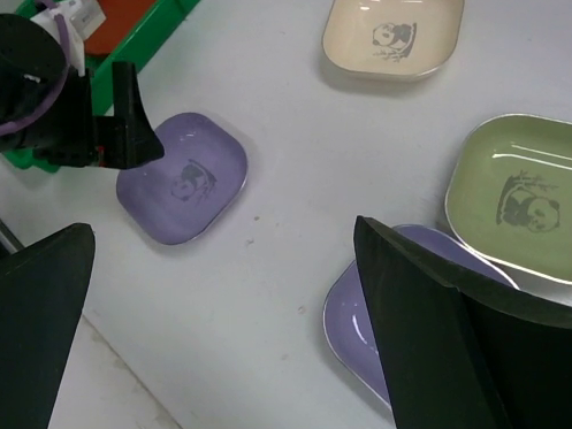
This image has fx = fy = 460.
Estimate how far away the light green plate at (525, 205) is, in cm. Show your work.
Actual size ≈ 14.1 cm
Edges: (525, 115), (525, 270)
Apparent size = 270 - 115 = 155 px
Distance from the camera = focal length × actual size / apparent size = 460 × 14.1 / 155 = 41.8 cm
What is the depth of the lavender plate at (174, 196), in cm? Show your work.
Actual size ≈ 14.5 cm
Edges: (139, 224), (225, 131)
Apparent size = √((225 - 139)² + (224 - 131)²) = 127 px
Distance from the camera = focal length × actual size / apparent size = 460 × 14.5 / 127 = 52.5 cm
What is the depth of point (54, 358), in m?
0.12
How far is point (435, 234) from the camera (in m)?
0.40
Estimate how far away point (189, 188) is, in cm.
53.8
